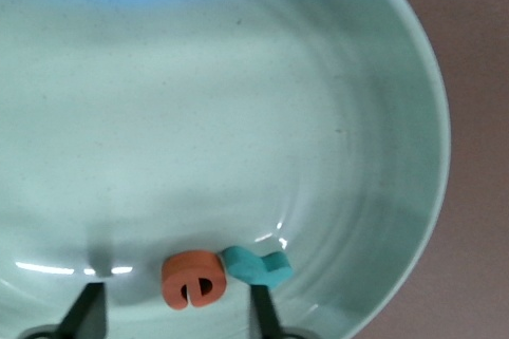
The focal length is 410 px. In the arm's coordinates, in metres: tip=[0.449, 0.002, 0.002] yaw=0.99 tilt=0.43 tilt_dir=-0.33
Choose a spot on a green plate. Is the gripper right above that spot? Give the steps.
Green plate: pixel (362, 59)
Going straight down, the gripper lands at: (179, 305)
Gap right in the image ~ 0.054 m
Gap up in the image ~ 0.100 m
Image right, in the arm's axes = (cos(yaw), sin(yaw)) = (cos(0.99), sin(0.99)) = (0.549, 0.836)
Image up, in the arm's axes = (-sin(yaw), cos(yaw)) = (-0.836, 0.549)
Move = gap right * image right + gap up * image up = 0.054 * (0.549, 0.836) + 0.100 * (-0.836, 0.549) = (-0.054, 0.100) m
Target = tip + move = (0.449, 0.002) + (-0.054, 0.100) = (0.395, 0.102) m
Distance to move = sqrt((-0.054)**2 + 0.100**2) = 0.114 m
Lined up (within 0.02 m)? 0.114 >= 0.02, so no
